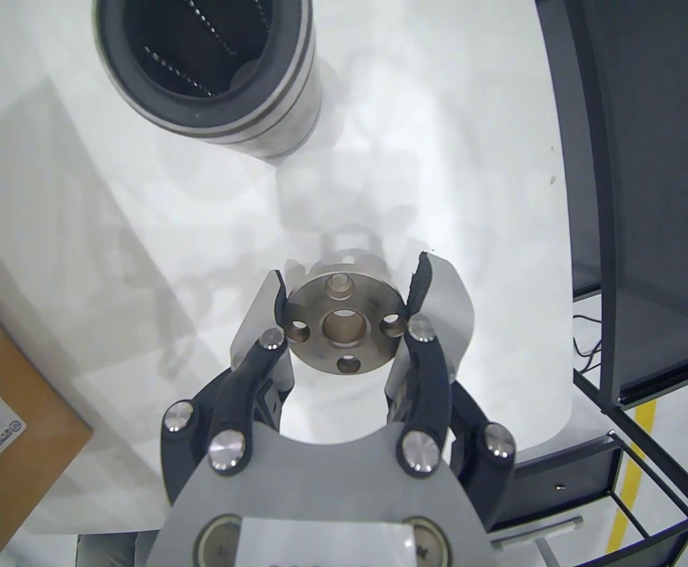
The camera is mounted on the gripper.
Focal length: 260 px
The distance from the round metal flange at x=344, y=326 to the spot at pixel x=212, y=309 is 92 mm.
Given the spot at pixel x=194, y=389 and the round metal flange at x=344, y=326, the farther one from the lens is the spot at pixel x=194, y=389.
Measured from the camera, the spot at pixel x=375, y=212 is 133 mm away.
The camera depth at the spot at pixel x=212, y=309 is 156 mm.
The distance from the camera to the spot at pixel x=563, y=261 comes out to 141 mm.
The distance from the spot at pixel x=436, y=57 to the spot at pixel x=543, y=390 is 218 mm.
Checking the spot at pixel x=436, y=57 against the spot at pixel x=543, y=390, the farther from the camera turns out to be the spot at pixel x=543, y=390.
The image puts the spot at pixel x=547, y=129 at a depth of 118 mm.
